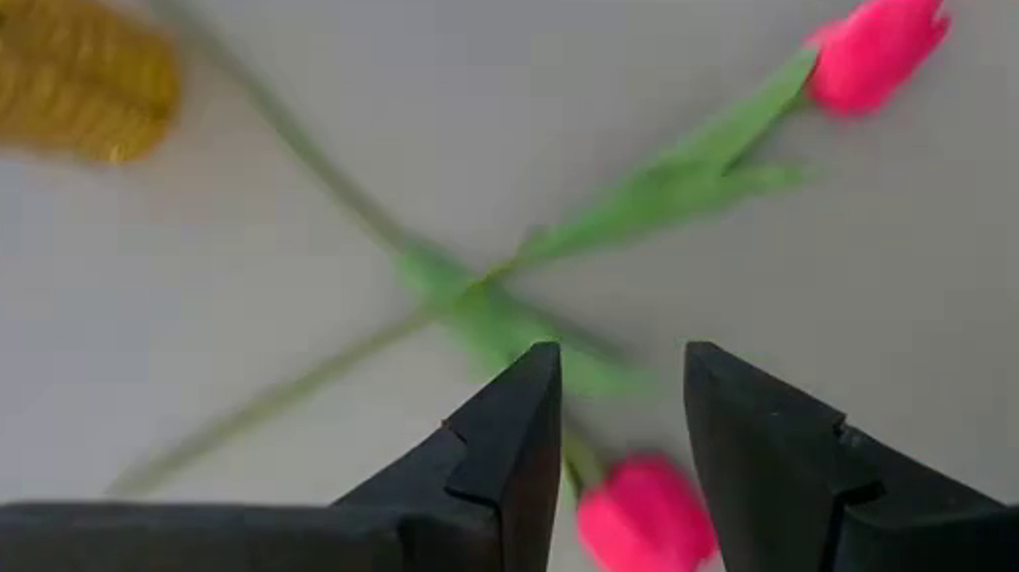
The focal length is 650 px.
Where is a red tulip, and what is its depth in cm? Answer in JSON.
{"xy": [876, 44], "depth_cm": 19.3}
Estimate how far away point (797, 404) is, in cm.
8.0
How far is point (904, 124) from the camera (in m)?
0.218
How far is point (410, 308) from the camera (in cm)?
23.2
